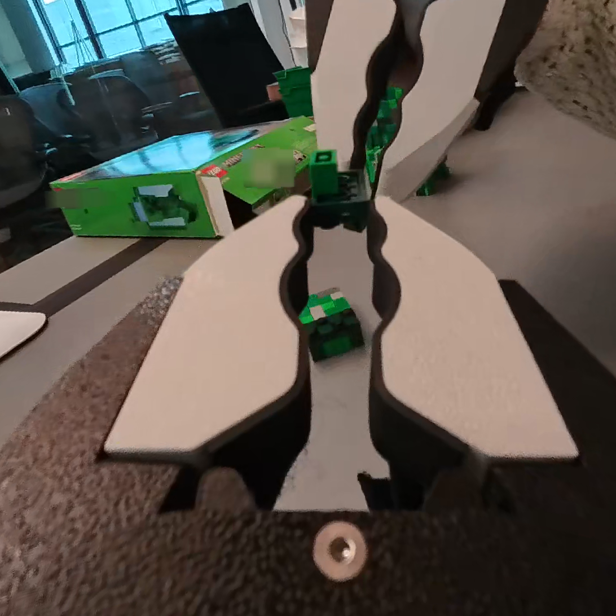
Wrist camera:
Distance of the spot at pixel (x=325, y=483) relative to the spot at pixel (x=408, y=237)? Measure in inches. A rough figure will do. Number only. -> 5
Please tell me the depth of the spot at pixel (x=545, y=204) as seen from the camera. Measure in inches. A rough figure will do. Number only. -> 14
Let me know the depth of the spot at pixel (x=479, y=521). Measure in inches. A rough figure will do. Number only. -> 2
